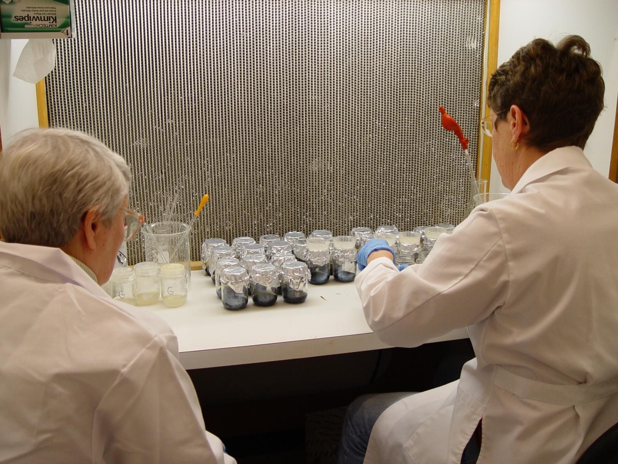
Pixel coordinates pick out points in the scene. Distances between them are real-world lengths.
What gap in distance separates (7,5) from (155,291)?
86 centimetres

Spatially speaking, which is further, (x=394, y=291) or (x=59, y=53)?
(x=59, y=53)

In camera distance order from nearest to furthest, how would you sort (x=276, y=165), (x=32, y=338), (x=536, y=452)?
(x=32, y=338)
(x=536, y=452)
(x=276, y=165)

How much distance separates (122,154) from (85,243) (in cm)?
94

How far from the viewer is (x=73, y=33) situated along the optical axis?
4.90 feet

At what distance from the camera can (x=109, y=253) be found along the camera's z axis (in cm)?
92

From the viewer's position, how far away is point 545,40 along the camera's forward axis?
1.08 metres

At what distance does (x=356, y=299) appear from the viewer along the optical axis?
1.53m

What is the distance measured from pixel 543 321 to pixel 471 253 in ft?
0.59

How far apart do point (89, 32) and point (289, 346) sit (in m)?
1.18

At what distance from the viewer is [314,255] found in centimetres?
163

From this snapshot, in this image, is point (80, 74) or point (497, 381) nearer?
point (497, 381)

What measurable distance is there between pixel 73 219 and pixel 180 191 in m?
0.98

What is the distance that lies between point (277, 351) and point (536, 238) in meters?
0.67

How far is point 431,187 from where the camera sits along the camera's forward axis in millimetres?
1943

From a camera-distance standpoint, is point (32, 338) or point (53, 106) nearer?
point (32, 338)

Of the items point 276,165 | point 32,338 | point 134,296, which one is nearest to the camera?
point 32,338

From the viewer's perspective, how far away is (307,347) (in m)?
1.28

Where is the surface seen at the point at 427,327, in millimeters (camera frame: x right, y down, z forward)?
(239, 192, 1011)

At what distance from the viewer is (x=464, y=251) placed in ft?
3.10

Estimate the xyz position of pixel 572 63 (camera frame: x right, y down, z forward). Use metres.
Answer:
(0.55, -0.35, 1.04)

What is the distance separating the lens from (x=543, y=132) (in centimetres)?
106

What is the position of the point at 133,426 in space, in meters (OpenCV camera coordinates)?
(-0.26, 0.28, 0.73)
